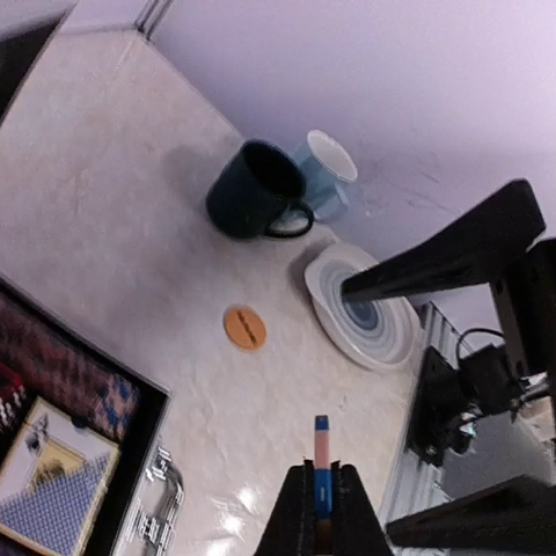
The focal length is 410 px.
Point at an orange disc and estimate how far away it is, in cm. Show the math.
Location: (246, 330)
Edge pixels: (227, 310), (262, 345)
Size in the image = sqrt((262 - 227)^2 + (345 - 310)^2) = 49 px
Actual size: about 5.0 cm
Depth = focal length * actual size / size in the image = 410 * 5.0 / 49 = 41.8 cm
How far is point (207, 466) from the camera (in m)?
0.30
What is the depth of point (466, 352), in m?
0.71
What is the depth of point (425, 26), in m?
0.49
